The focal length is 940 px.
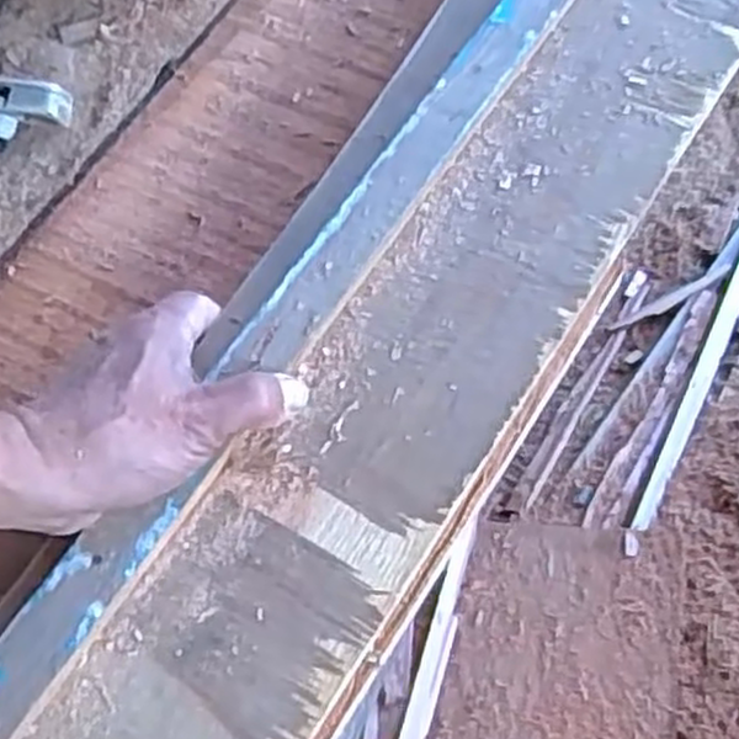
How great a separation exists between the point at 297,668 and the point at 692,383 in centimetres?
67.6

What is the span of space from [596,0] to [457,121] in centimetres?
12.4

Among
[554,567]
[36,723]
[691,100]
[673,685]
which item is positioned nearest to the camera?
[36,723]

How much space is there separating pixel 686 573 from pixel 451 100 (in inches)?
19.56

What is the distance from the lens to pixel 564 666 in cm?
76.5

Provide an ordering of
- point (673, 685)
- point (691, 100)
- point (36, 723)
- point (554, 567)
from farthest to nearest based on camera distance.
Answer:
point (554, 567) → point (673, 685) → point (691, 100) → point (36, 723)

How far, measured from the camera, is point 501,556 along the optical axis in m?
0.845

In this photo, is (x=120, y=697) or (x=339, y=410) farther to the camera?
(x=339, y=410)

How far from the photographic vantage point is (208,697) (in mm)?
386

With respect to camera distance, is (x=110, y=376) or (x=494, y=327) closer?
(x=110, y=376)

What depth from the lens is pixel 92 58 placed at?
1336mm

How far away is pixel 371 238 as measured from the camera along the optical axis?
45.9 centimetres

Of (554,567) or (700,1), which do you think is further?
(554,567)

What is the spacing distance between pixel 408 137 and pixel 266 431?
0.563ft

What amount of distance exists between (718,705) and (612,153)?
0.469 metres

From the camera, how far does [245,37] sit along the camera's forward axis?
59.7cm

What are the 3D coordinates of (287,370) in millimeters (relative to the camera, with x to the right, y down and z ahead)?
(-37, 1, 432)

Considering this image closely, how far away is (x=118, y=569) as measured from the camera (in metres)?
0.401

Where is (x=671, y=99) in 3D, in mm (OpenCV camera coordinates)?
(161, -144, 498)

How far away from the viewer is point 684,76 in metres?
0.503

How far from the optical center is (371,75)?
1.864ft

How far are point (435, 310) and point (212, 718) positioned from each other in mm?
206

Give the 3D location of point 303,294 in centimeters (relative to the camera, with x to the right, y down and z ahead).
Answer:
(-3.0, -3.5, 45.1)
